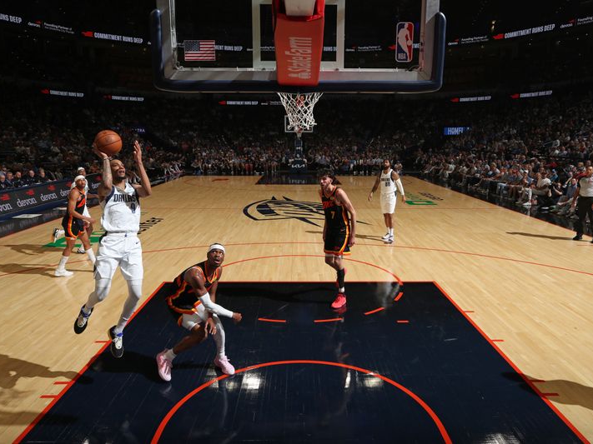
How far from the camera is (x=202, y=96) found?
36694 mm

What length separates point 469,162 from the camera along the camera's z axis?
21.9m

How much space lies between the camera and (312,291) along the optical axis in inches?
252

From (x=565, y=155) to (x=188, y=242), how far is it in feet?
55.1

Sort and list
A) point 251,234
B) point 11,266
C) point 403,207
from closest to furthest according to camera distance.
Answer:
point 11,266 → point 251,234 → point 403,207

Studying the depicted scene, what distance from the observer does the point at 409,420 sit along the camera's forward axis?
345cm

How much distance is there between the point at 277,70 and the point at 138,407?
5195 millimetres

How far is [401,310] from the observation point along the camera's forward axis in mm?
5701

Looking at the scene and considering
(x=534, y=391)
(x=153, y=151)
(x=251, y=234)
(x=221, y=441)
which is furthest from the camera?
(x=153, y=151)

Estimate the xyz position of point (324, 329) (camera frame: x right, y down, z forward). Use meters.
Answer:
(0.32, 1.24, 5.09)

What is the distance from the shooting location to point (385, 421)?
3428 millimetres

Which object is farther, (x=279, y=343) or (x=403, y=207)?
(x=403, y=207)

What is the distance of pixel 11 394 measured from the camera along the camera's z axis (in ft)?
12.5

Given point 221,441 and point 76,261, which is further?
point 76,261

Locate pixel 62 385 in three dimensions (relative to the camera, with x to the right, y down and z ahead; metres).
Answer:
(-2.09, 1.46, 3.96)

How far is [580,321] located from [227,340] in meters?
4.23

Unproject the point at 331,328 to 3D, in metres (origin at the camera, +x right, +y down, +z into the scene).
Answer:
(0.41, 1.23, 5.11)

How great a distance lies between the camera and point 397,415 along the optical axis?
3.50 meters

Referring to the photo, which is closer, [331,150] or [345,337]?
[345,337]

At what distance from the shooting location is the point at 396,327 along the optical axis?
515cm

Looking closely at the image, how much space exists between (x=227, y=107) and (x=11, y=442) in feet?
120

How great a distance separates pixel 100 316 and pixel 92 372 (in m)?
1.41

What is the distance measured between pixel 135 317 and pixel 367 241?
5.44 metres
